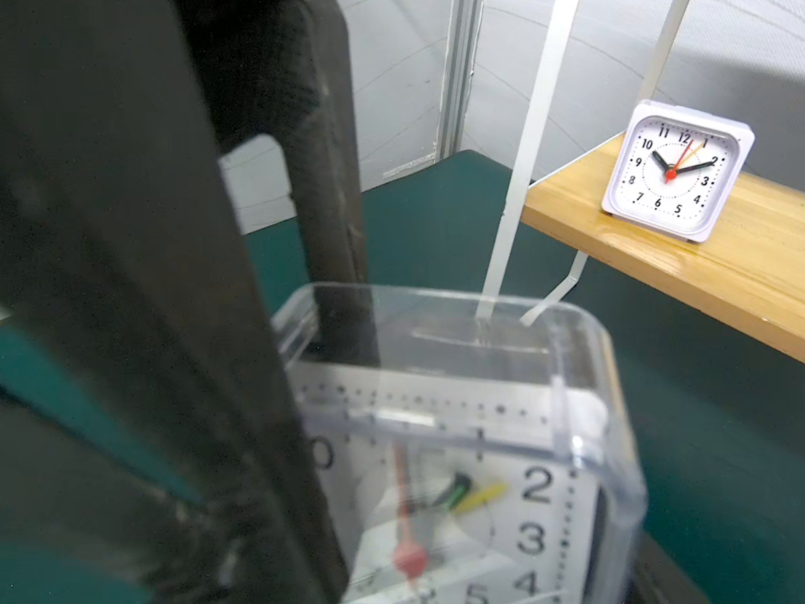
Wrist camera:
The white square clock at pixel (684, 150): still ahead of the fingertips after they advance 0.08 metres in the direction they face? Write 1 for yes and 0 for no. 1
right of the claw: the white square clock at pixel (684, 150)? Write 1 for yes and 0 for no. 1
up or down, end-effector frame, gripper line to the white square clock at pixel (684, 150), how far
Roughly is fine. 0.03 metres up
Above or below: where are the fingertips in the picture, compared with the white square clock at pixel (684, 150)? below
